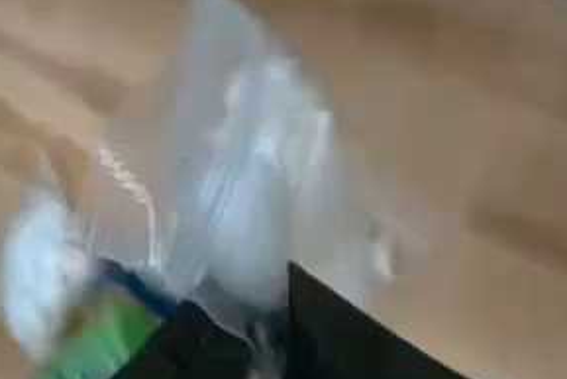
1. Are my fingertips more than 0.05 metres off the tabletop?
yep
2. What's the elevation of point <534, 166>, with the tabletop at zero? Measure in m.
0.000 metres
